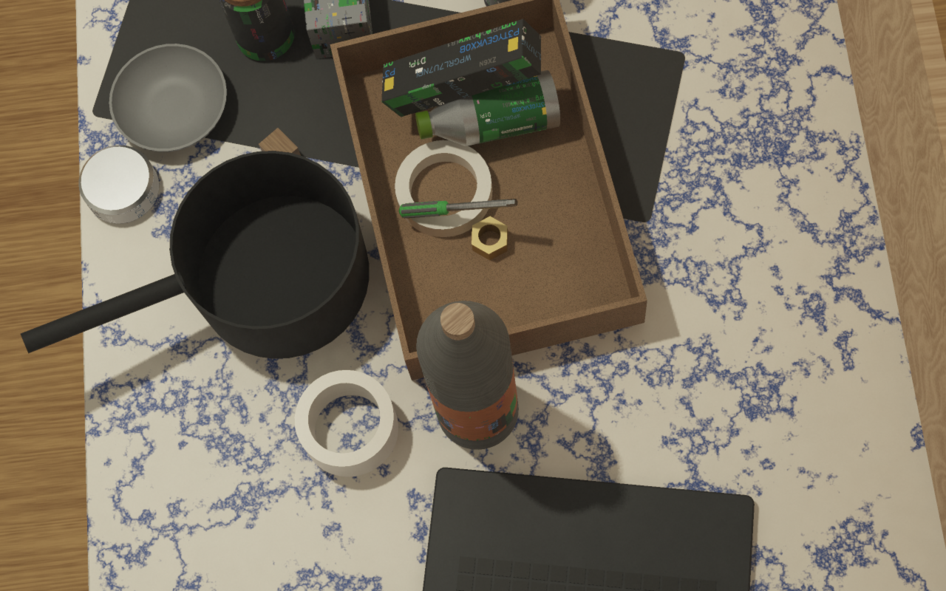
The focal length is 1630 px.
distance the pot located at 254,259 and the nut located at 485,227
[feet] Return JSON. Answer: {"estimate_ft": 0.9}
What's the range from the camera to the bottle located at 495,113 in feet? Return JSON. Answer: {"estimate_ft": 5.8}
Taking 6 ft as the threshold, is point 68,114 beyond it from the camera? Return JSON. Answer: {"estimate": true}
Please report the distance between the lens and the box located at 462,68. [feet] Return JSON. Answer: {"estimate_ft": 5.7}
